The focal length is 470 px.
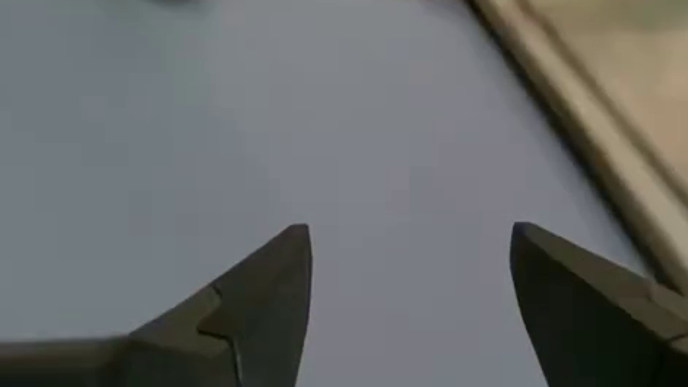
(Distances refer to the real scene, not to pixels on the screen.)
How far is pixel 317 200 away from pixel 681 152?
190.6 cm

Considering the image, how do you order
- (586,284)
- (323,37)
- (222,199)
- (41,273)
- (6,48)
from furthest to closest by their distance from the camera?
1. (323,37)
2. (6,48)
3. (222,199)
4. (41,273)
5. (586,284)

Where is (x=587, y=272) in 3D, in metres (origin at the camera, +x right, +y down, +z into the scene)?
(0.041, 0.013, 0.078)

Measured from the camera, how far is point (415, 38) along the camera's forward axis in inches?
19.20

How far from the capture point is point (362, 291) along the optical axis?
1.053 ft

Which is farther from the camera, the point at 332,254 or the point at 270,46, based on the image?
the point at 270,46

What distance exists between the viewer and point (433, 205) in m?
0.37

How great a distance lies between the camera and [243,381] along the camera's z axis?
6.7cm

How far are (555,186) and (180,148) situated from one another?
308mm

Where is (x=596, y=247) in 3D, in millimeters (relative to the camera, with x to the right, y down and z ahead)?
(201, 43, 372)

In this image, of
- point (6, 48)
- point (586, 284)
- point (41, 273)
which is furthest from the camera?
point (6, 48)

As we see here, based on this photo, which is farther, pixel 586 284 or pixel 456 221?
pixel 456 221

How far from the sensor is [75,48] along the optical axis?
1.307 feet

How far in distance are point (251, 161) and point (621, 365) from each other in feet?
1.05

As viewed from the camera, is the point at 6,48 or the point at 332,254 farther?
the point at 6,48

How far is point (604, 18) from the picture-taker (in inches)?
86.55

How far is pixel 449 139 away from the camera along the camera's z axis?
1.352 ft

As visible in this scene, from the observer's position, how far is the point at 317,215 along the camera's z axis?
347 mm

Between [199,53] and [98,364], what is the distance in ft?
1.38

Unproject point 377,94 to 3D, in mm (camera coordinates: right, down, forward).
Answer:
(31, -91, 430)

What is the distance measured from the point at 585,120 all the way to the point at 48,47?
1.550 ft

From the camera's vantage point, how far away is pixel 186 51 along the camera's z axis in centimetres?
41.9

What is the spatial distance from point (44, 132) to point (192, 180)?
0.370 feet
